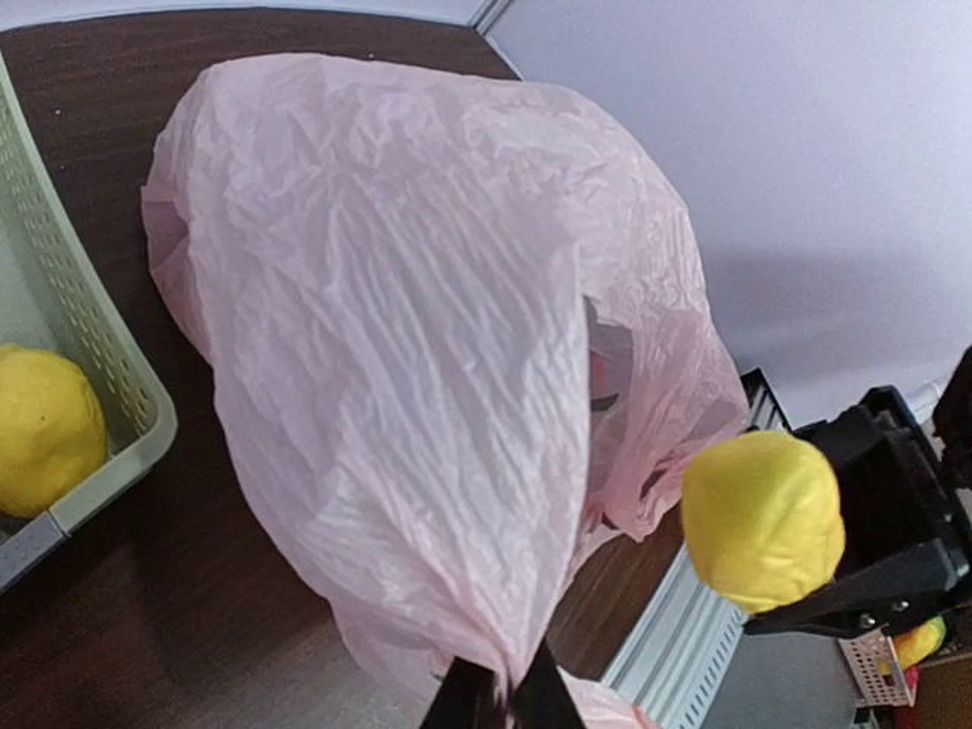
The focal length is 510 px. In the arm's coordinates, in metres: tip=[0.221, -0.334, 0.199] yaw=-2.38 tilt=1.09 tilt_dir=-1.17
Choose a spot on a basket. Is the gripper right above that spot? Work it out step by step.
Basket: pixel (55, 304)
Where the gripper would land: (294, 640)
Gap right in the picture ~ -0.178 m
Gap up in the picture ~ 0.138 m
Picture right, in the arm's axes = (cos(yaw), sin(yaw)) = (cos(-2.38), sin(-2.38)) = (-0.724, -0.690)
Picture up, in the arm's axes = (-sin(yaw), cos(yaw)) = (0.690, -0.724)
Move = gap right * picture right + gap up * picture up = -0.178 * (-0.724, -0.690) + 0.138 * (0.690, -0.724) = (0.224, 0.023) m
Target = tip + move = (0.221, -0.334) + (0.224, 0.023) = (0.445, -0.311) m
Length of the move = sqrt(0.224**2 + 0.023**2) = 0.225 m
Lined up (within 0.02 m)? 0.225 >= 0.02, so no
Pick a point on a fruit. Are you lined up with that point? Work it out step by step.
Fruit: pixel (52, 418)
Where the gripper would land: (294, 640)
Gap right in the picture ~ -0.131 m
Gap up in the picture ~ 0.058 m
Picture right, in the arm's axes = (cos(yaw), sin(yaw)) = (cos(-2.38), sin(-2.38)) = (-0.724, -0.690)
Picture up, in the arm's axes = (-sin(yaw), cos(yaw)) = (0.690, -0.724)
Move = gap right * picture right + gap up * picture up = -0.131 * (-0.724, -0.690) + 0.058 * (0.690, -0.724) = (0.135, 0.048) m
Target = tip + move = (0.221, -0.334) + (0.135, 0.048) = (0.356, -0.286) m
Length of the move = sqrt(0.135**2 + 0.048**2) = 0.143 m
Lined up (within 0.02 m)? 0.143 >= 0.02, so no
